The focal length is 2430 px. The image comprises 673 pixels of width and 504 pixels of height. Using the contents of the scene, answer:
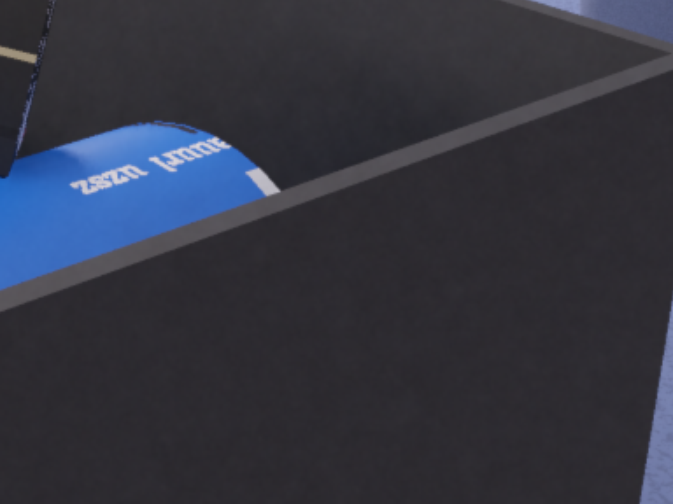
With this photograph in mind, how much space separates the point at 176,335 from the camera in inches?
14.46

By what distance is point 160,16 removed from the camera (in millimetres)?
554

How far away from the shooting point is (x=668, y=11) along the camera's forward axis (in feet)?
2.628

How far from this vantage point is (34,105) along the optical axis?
0.589m

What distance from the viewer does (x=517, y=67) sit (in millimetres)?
493

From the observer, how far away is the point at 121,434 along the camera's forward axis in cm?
36.5

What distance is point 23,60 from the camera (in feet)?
1.506

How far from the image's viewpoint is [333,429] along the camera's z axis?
16.12 inches
